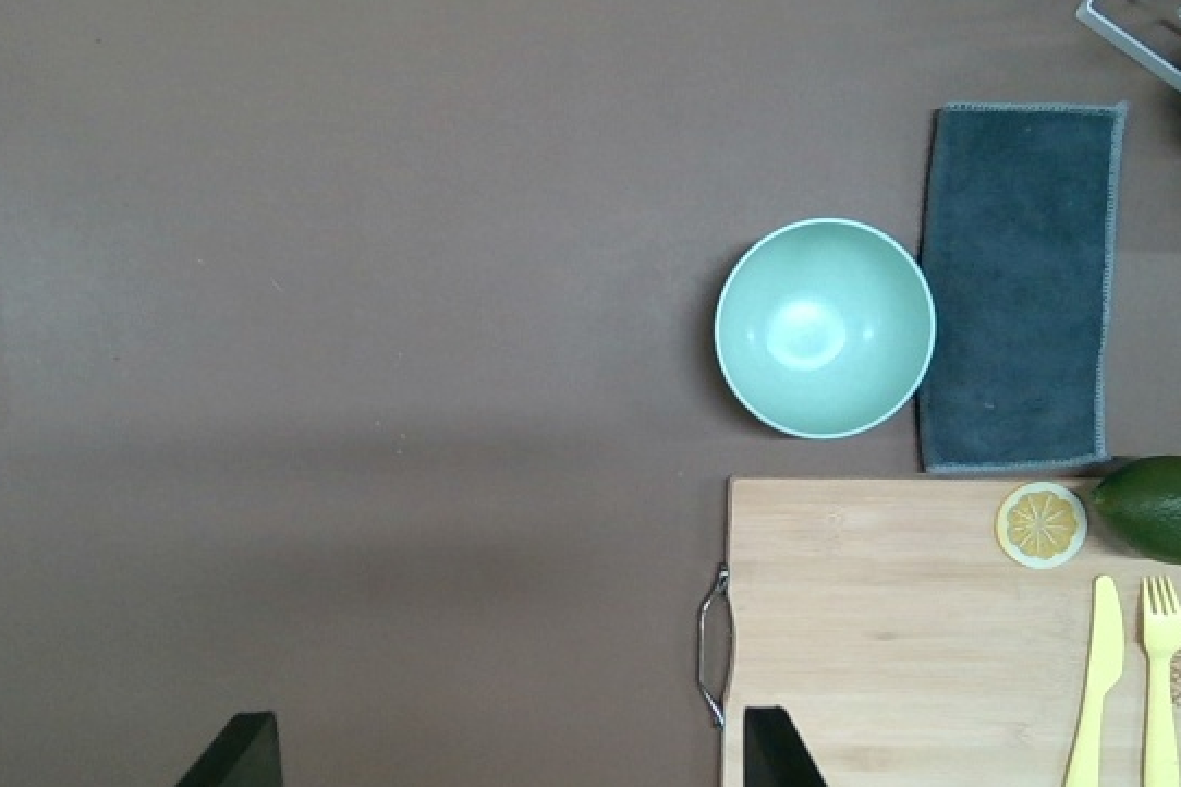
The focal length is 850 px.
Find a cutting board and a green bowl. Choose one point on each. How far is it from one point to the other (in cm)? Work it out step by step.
Cutting board: at (924, 657), depth ≈ 56.8 cm
Green bowl: at (822, 319), depth ≈ 54.9 cm
Gap across the image ≈ 23.8 cm
Depth gap = 56.8 − 54.9 = 1.9 cm
Straight-line distance = √(gap across the image² + depth gap²) = √(23.8² + 1.9²) = 23.9 cm
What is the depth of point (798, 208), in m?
0.553
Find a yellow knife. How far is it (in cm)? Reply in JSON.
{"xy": [1110, 633], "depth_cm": 56.2}
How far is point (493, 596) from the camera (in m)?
0.585
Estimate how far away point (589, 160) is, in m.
0.555
